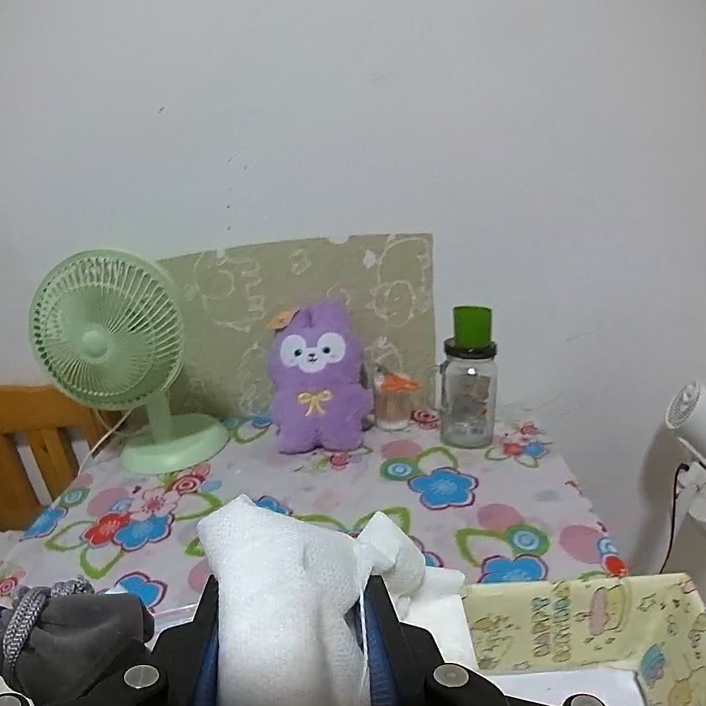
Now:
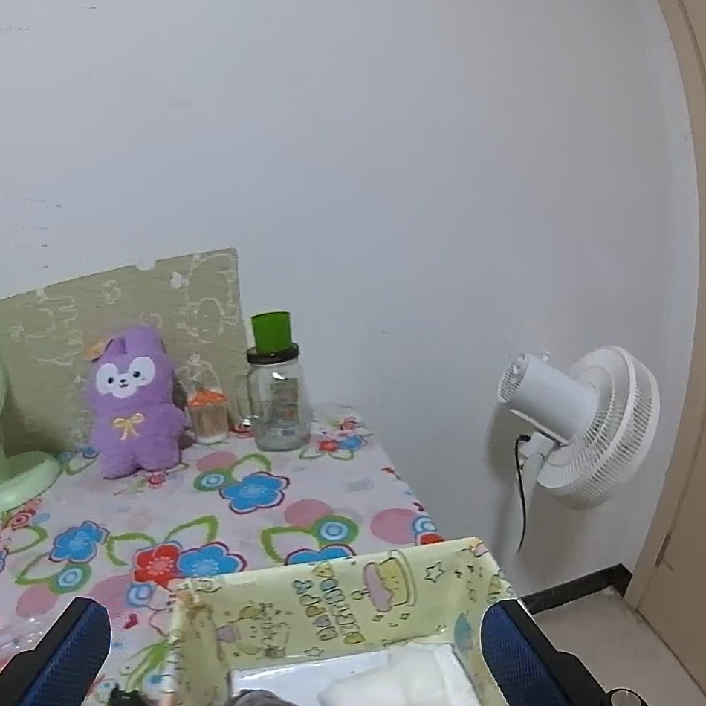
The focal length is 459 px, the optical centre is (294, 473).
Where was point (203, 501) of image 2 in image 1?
[391, 490]
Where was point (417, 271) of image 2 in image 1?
[603, 282]
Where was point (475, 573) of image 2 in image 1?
[680, 608]
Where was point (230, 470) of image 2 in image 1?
[416, 461]
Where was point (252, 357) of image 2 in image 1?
[450, 348]
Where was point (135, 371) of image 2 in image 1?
[325, 347]
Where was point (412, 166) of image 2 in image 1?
[603, 174]
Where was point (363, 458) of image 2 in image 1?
[547, 468]
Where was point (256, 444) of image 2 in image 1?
[440, 437]
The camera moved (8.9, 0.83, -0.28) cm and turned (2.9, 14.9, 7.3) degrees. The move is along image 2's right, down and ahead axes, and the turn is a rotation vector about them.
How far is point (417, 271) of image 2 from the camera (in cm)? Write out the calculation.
In image 1: (603, 282)
Lens distortion: too large to triangulate
Depth by eye ≈ 69.2 cm
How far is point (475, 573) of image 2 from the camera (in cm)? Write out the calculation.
In image 1: (680, 608)
Lens distortion: too large to triangulate
Depth by eye ≈ 27.8 cm
